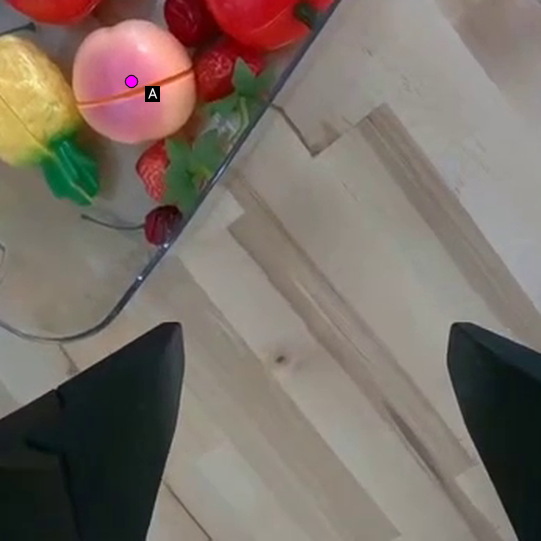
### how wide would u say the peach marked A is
I'd say 2.0 in.

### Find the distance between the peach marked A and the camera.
Roughly 8.3 in.

